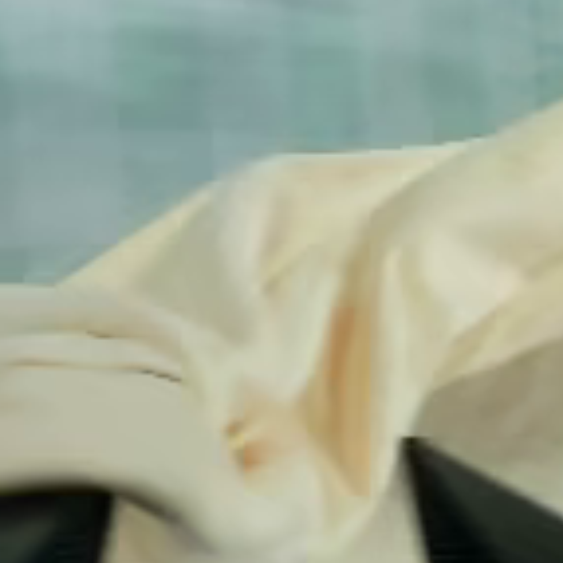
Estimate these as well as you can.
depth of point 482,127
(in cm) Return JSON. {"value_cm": 44.8}
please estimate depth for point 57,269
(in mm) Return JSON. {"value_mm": 323}
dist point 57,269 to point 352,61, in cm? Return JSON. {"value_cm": 16.2}
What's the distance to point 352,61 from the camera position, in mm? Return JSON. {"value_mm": 406}
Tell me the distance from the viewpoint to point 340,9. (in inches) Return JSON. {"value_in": 15.9}
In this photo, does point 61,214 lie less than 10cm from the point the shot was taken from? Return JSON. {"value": false}
